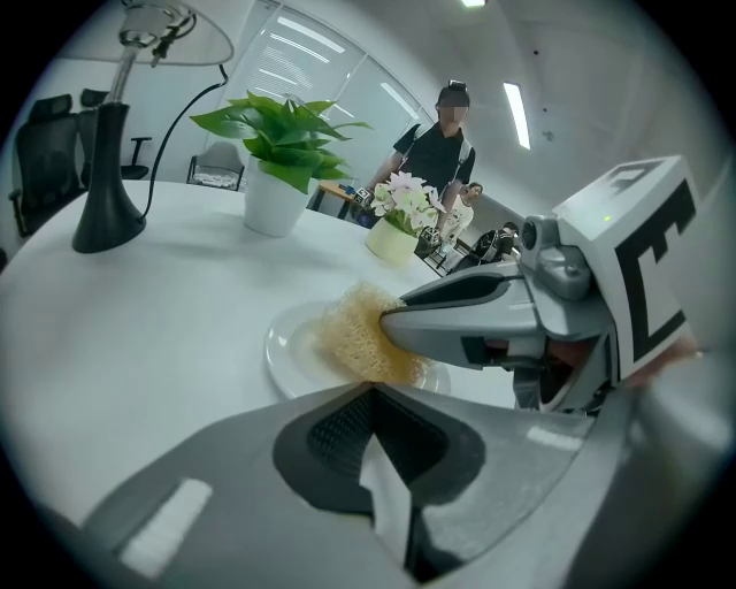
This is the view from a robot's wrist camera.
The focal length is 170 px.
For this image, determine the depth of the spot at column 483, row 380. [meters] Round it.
approximately 0.21 meters
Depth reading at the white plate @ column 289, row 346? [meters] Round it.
approximately 0.11 meters
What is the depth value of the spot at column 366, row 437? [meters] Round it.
approximately 0.09 meters
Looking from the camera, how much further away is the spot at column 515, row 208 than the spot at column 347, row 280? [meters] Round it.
approximately 2.23 meters
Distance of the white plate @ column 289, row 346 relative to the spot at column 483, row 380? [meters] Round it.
approximately 0.26 meters
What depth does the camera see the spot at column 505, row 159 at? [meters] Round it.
approximately 2.26 meters
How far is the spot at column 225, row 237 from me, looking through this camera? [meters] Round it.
approximately 0.17 meters
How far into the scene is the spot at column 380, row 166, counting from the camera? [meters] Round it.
approximately 2.09 meters
